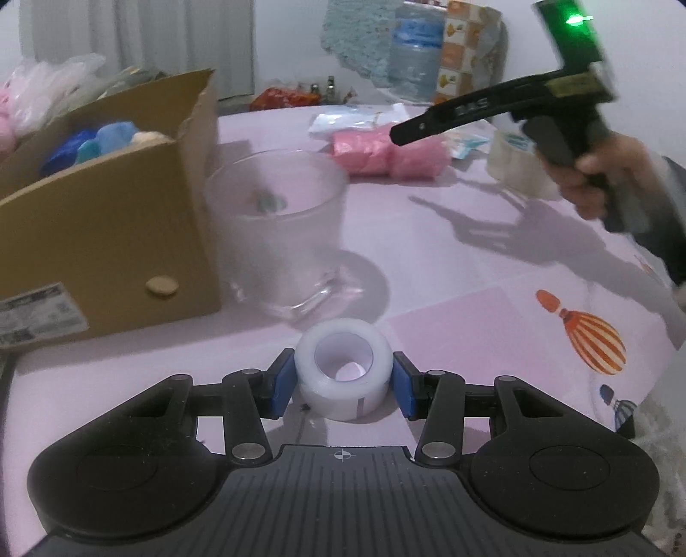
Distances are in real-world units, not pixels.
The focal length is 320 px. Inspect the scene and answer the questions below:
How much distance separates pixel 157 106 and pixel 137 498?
0.43 metres

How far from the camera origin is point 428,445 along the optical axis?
0.211 feet

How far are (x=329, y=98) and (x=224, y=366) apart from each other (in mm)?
2306

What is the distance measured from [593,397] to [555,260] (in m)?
0.14

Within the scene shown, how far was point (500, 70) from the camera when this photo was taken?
0.84 metres

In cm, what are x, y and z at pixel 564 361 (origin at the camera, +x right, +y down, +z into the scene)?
(14.5, 5.3, 17.2)

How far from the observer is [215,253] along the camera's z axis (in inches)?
6.96

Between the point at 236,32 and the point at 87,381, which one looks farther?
the point at 236,32

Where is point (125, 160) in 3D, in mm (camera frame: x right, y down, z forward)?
(-94, -52, 106)

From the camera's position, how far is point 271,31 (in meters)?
1.92

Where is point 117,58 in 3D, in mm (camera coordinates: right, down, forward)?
(-1903, -1863, 1657)

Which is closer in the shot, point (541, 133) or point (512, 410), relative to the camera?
point (512, 410)

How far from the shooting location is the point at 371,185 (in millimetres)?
310

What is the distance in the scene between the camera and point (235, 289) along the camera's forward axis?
19.1cm

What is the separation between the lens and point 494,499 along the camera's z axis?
4.4cm

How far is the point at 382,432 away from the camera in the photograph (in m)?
0.14

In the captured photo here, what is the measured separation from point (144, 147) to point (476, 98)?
0.19m

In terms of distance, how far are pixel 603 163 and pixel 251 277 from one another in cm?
24.1

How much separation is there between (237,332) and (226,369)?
2.5 centimetres

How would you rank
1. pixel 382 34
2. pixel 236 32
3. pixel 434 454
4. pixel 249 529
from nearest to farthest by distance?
1. pixel 249 529
2. pixel 434 454
3. pixel 382 34
4. pixel 236 32

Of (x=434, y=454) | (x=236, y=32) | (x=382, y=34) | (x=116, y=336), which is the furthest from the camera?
(x=236, y=32)

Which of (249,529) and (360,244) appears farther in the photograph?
(360,244)

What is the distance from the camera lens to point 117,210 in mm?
120
